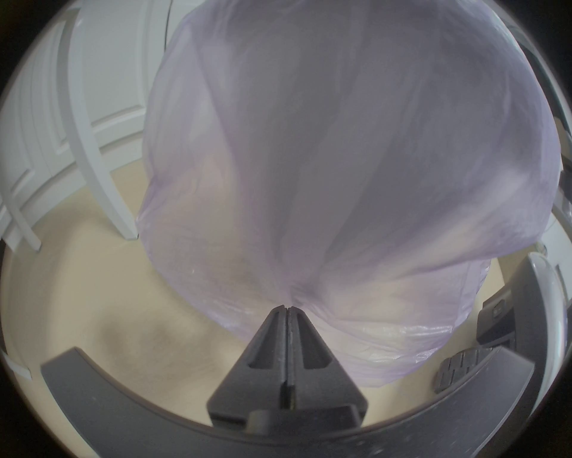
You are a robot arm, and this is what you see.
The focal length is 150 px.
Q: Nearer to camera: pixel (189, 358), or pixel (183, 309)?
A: Pixel (189, 358)
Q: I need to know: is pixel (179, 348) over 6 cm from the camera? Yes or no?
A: Yes
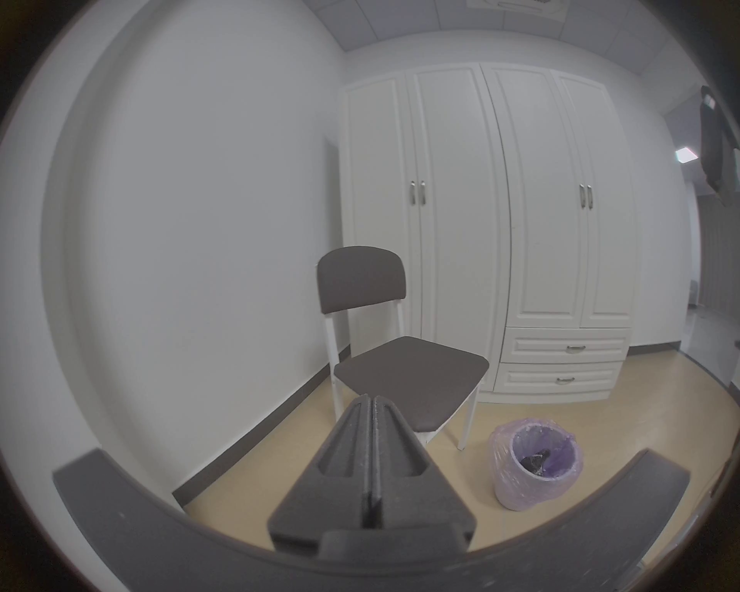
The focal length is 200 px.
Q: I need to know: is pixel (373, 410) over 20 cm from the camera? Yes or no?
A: No
